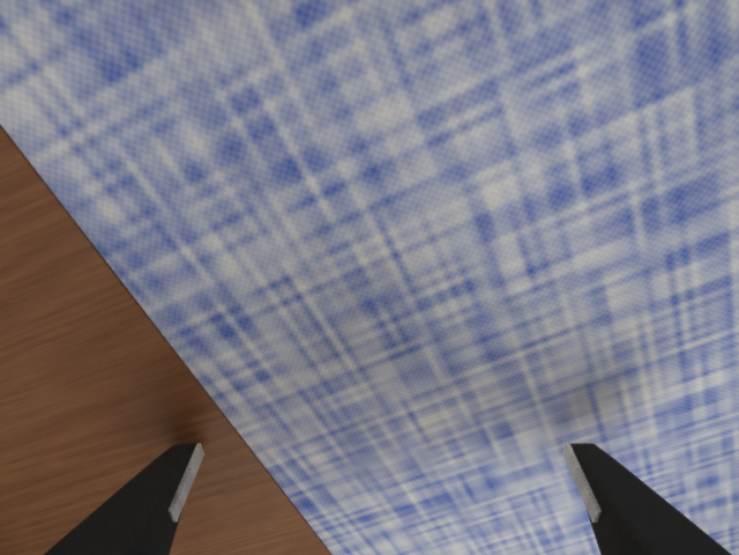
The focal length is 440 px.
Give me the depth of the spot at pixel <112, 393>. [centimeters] I'd estimate 12 centimeters.
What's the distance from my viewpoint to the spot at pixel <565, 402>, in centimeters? 12 centimeters from the camera.
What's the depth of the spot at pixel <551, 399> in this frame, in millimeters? I'd estimate 124 millimeters.
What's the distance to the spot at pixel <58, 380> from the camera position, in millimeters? Depth: 112 millimeters.
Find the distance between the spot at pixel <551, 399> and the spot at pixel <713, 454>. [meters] The distance is about 0.06 meters.
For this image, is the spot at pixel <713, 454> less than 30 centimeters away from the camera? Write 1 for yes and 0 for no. 1
